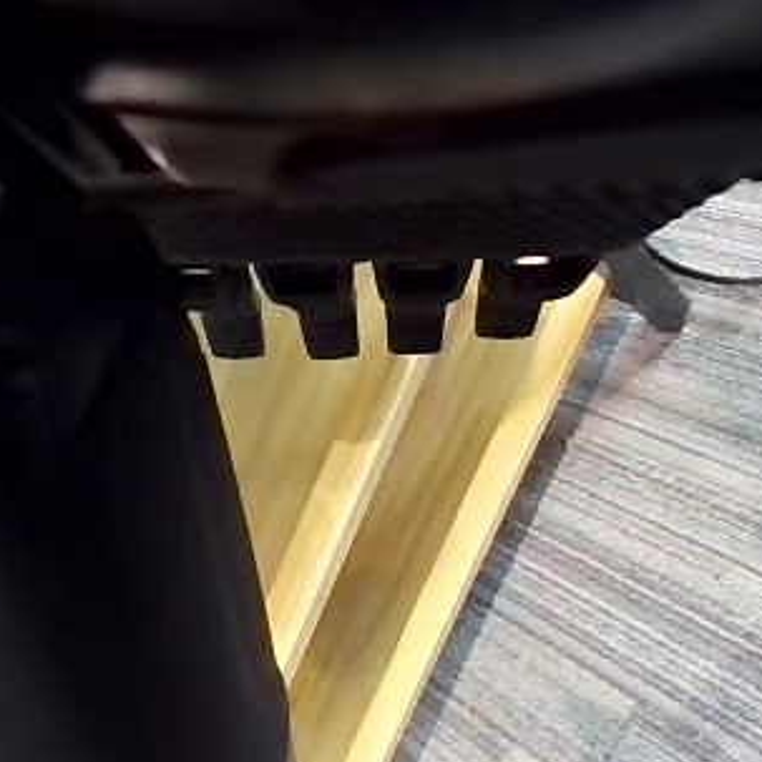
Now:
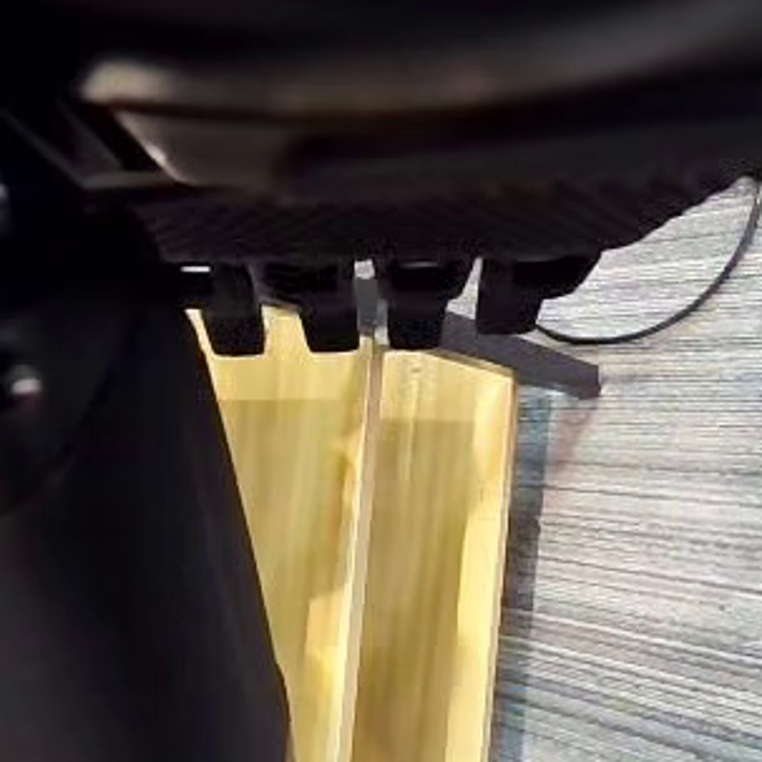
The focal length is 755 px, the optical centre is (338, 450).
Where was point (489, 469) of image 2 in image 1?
[539, 380]
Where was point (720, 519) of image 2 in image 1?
[751, 493]
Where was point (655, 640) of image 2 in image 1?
[639, 588]
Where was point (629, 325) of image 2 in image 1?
[739, 269]
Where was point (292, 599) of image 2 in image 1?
[316, 435]
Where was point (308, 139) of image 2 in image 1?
on the gripper
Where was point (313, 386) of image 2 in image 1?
hidden
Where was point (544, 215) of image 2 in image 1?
on the gripper
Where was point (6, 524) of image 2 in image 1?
on the gripper
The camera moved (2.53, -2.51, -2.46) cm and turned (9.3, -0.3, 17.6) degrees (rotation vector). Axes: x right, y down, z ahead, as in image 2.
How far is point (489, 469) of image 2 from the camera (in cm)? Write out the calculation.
Same point in image 1: (539, 380)
Lens distortion: small
Corrected for the turn = (539, 380) rotated by (-9.3, 0.3, -17.6) degrees = (530, 443)
Parallax in x = 530 - 489 = 41 px
Pixels from centre = 530 - 338 = 192 px
Depth = (focal length · move right - pixels from centre · move ahead) / parallax = (755 · 2.53 - 192 · (-2.46)) / 41 = (1910.15 - (-472.32)) / 41 = 2382.47 / 41 = 58.1 cm
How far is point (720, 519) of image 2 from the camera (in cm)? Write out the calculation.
Same point in image 1: (751, 493)
Lens distortion: small
Corrected for the turn = (751, 493) rotated by (-9.3, 0.3, -17.6) degrees = (772, 486)
Parallax in x = 772 - 720 = 52 px
Pixels from centre = 772 - 338 = 434 px
Depth = (focal length · move right - pixels from centre · move ahead) / parallax = (755 · 2.53 - 434 · (-2.46)) / 52 = (1910.15 - (-1067.64)) / 52 = 2977.79 / 52 = 57.3 cm
